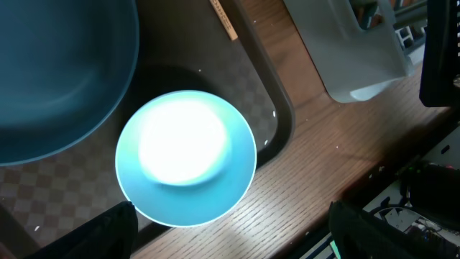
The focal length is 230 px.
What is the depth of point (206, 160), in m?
0.247
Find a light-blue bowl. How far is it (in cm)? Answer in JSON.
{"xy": [187, 205], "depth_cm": 22.8}
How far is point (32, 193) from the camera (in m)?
0.213
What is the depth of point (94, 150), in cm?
22.2
